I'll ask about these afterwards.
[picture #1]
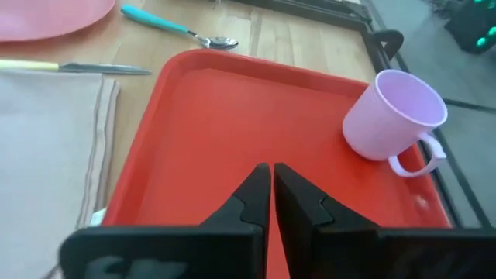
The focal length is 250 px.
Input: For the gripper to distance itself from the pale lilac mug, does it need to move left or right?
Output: Left
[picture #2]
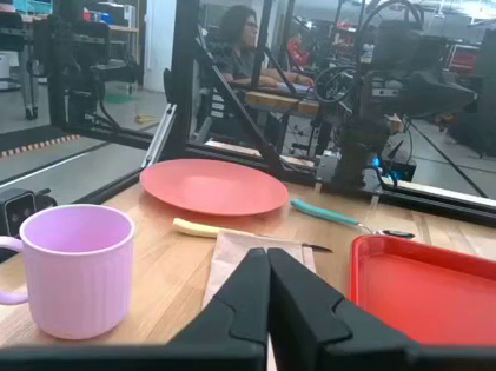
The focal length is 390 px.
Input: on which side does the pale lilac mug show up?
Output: Left
